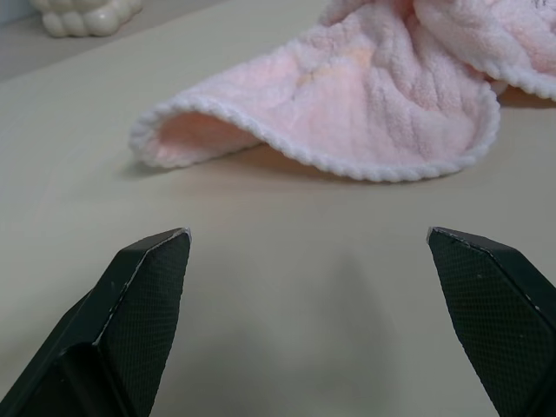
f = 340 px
viewer distance to point [317, 27] - 26 centimeters
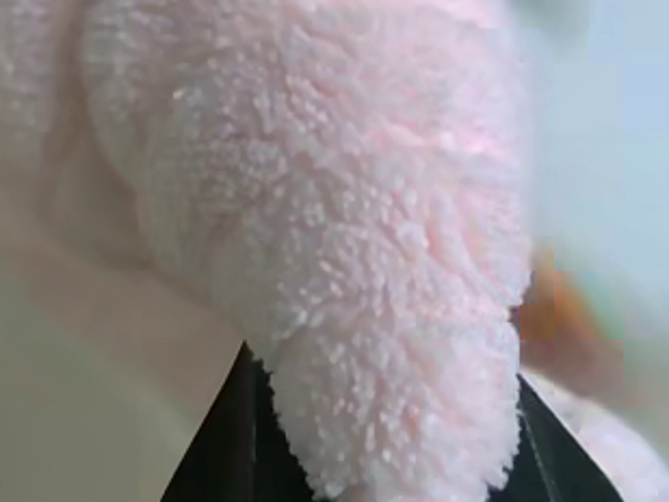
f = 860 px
viewer distance to point [304, 236] - 7 centimeters
